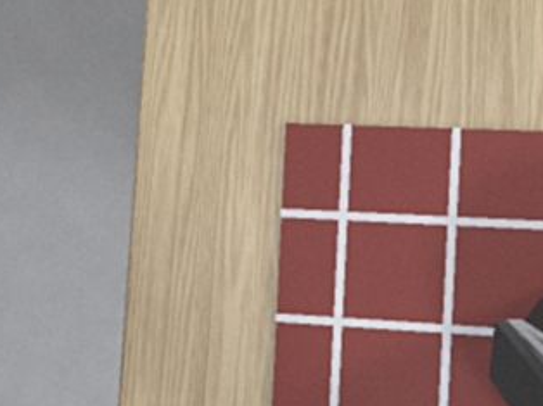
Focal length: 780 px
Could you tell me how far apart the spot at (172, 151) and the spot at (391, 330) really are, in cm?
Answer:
14
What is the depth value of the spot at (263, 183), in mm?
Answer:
394
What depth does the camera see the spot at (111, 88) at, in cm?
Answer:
130
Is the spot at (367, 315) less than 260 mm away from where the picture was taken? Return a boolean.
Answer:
False
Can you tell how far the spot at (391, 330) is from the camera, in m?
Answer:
0.38
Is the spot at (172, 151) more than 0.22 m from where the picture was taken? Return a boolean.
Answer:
True
